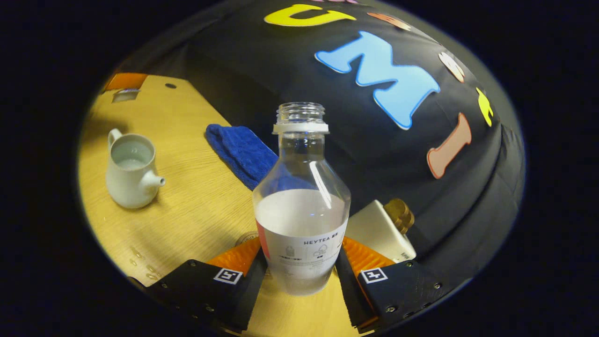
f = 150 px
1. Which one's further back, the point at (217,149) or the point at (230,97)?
The point at (230,97)
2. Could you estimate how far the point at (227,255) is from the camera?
8.1 cm
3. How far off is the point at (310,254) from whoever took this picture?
6.9 cm
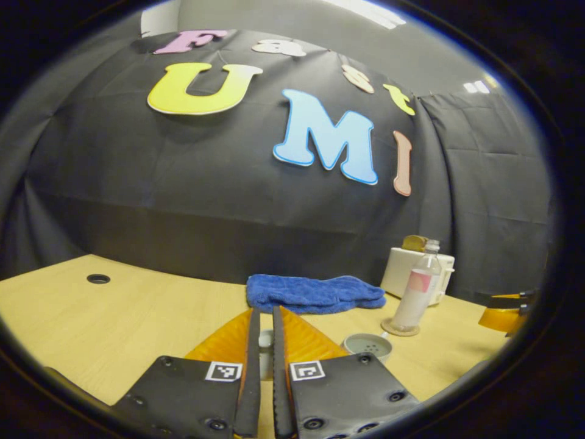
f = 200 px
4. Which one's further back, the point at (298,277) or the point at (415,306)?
The point at (298,277)
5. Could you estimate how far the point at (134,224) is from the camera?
38.8 cm
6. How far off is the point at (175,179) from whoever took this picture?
42.4 cm
